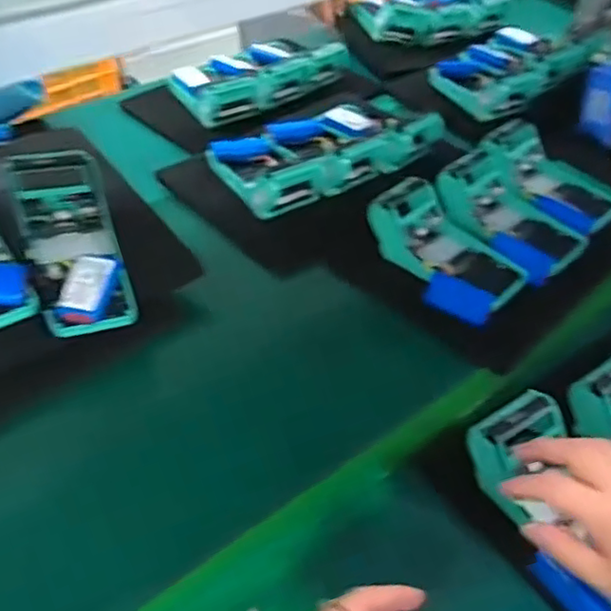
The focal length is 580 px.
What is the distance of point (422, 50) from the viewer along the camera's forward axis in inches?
45.28

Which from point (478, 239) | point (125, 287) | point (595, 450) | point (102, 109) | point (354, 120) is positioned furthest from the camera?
point (102, 109)

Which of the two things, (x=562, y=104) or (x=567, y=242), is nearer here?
(x=567, y=242)

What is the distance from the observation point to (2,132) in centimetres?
87.3

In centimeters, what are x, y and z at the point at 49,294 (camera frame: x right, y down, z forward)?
(-23.3, -0.5, 56.5)

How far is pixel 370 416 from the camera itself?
0.639 m

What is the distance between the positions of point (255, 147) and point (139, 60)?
5.177ft

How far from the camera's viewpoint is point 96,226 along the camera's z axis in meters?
0.612

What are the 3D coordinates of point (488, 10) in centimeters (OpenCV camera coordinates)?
(34.7, -53.8, 117.9)

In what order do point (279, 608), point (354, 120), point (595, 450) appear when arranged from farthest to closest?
point (354, 120) > point (279, 608) > point (595, 450)

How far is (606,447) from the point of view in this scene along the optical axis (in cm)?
35.5

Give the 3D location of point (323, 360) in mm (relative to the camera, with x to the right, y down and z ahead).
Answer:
(21, 64, 650)

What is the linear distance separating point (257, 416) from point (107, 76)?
1873mm

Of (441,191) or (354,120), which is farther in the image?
(354,120)

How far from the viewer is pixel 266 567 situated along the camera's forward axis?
18.24 inches

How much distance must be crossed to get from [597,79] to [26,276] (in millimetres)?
739

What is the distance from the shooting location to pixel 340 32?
114.0cm

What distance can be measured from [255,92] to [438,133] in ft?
0.866

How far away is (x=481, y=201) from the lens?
71.7cm

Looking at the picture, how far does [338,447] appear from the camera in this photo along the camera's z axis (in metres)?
0.648

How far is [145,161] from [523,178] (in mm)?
522

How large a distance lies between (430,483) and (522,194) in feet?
1.323
